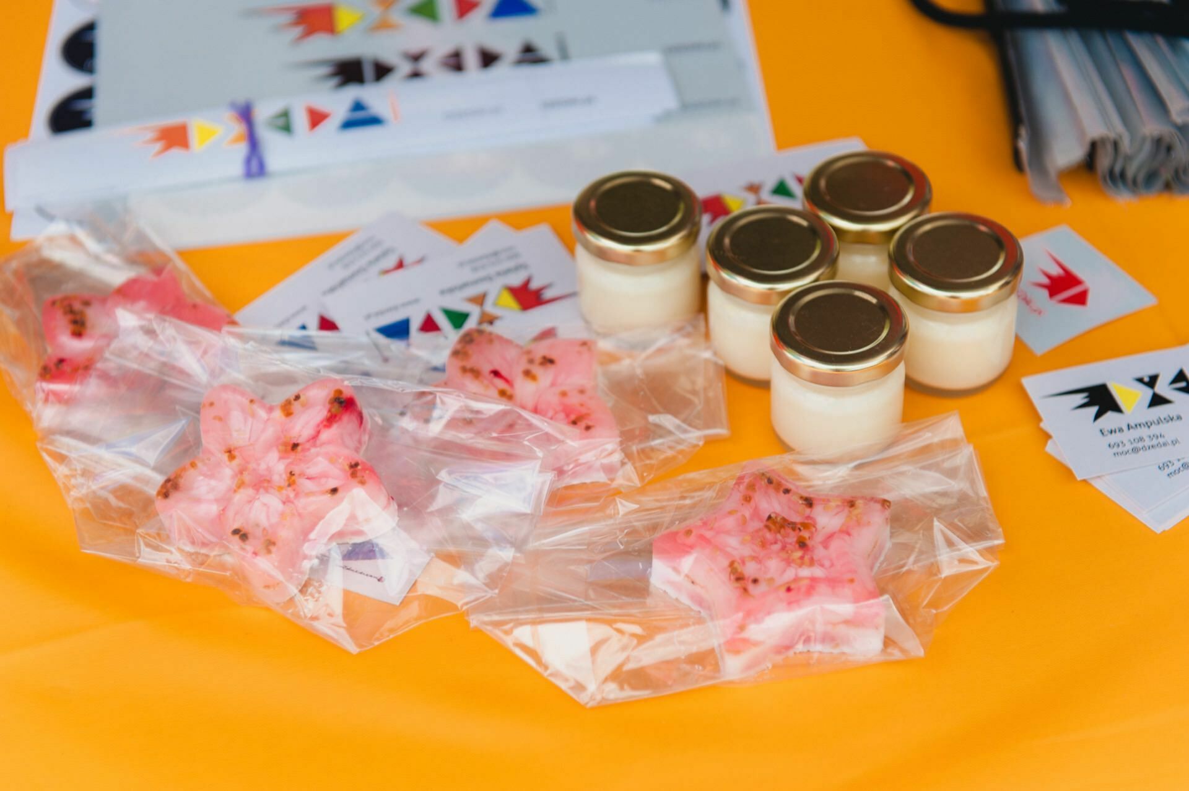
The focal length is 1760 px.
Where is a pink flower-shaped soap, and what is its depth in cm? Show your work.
Position in the image: (276, 484)
Opposite edges: (166, 527), (366, 441)
Apparent size = √((366 − 166)² + (527 − 441)²) = 218 px
Real size ≈ 6.7 cm
Distance = focal length × real size / apparent size = 1760 × 6.7 / 218 = 54.1 cm
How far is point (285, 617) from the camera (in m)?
0.555
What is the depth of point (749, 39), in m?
0.744
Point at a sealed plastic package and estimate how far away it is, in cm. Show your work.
Position in the image: (752, 568)
Opposite edges: (477, 626), (991, 515)
Apparent size = √((991 − 477)² + (626 − 515)²) = 526 px
Real size ≈ 15.8 cm
Distance = focal length × real size / apparent size = 1760 × 15.8 / 526 = 52.9 cm
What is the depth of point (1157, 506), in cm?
55.8
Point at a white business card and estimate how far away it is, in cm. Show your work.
Position in the image: (469, 288)
Opposite edges: (333, 314), (573, 269)
Apparent size = √((573 − 333)² + (314 − 269)²) = 244 px
Real size ≈ 9.1 cm
Distance = focal length × real size / apparent size = 1760 × 9.1 / 244 = 65.6 cm
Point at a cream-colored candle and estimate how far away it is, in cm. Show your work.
Position in the image: (957, 298)
Opposite edges: (955, 213), (960, 391)
Apparent size = √((960 − 955)² + (391 − 213)²) = 178 px
Real size ≈ 5.8 cm
Distance = focal length × real size / apparent size = 1760 × 5.8 / 178 = 57.3 cm
